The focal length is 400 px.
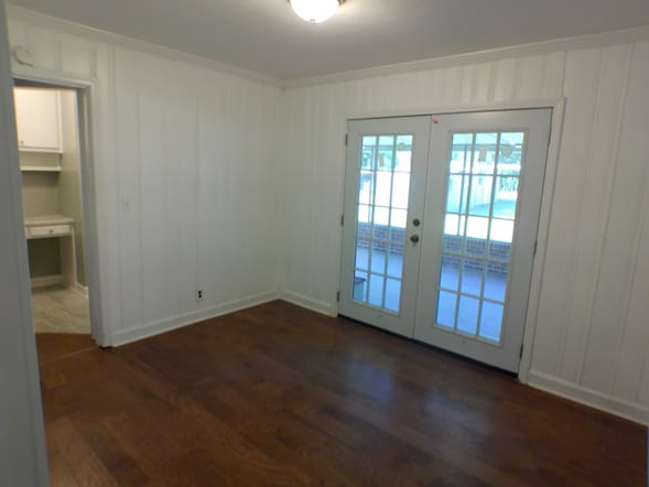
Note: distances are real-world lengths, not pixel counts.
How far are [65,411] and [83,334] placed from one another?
4.19 feet

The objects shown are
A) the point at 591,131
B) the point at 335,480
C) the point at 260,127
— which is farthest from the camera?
the point at 260,127

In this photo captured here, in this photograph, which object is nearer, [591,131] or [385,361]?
[591,131]

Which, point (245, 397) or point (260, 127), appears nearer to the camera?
point (245, 397)

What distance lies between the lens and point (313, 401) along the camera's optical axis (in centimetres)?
272

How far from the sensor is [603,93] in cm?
264

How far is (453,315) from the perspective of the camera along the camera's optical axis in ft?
11.4

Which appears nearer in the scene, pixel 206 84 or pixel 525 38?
pixel 525 38

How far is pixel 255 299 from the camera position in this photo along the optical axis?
4544 mm

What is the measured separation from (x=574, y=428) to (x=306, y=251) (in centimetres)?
280

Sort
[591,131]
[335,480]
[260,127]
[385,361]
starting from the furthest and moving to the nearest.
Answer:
[260,127]
[385,361]
[591,131]
[335,480]

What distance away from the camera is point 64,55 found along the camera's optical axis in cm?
281

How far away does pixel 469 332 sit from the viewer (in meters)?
3.40

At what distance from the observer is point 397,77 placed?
3535 millimetres

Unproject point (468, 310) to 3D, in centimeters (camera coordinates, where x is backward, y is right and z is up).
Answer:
(-339, 121, -56)

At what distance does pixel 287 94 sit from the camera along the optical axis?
4389 mm

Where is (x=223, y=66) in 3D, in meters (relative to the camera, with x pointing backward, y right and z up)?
(-3.70, -0.95, 1.65)

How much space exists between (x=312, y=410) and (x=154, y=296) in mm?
1866

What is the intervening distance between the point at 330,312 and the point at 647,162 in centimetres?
293

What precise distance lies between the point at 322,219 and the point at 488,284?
5.83 ft

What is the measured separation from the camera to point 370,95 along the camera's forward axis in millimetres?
3719

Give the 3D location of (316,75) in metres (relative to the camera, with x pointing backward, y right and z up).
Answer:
(-4.01, -0.08, 1.69)

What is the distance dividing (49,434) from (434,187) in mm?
3159
